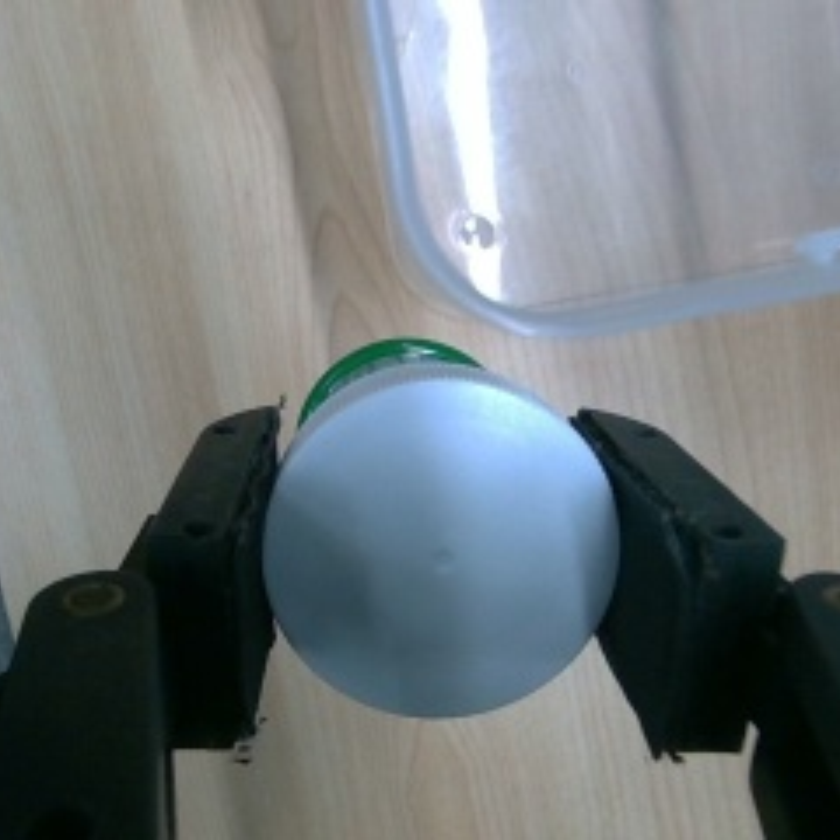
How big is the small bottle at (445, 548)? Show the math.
True size: about 4.0 cm
Edge pixels: (282, 466), (595, 623)
Size in pixels = sqrt((595 - 282)^2 + (623 - 466)^2) = 350 px
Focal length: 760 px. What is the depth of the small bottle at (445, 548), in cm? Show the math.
Depth = focal length * true size / size in pixels = 760 * 4.0 / 350 = 8.7 cm
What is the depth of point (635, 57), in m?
0.242
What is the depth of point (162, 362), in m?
0.252
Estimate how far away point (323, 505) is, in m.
0.084
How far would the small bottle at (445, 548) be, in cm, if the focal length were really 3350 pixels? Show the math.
Depth = focal length * true size / size in pixels = 3350 * 4.0 / 350 = 38.3 cm
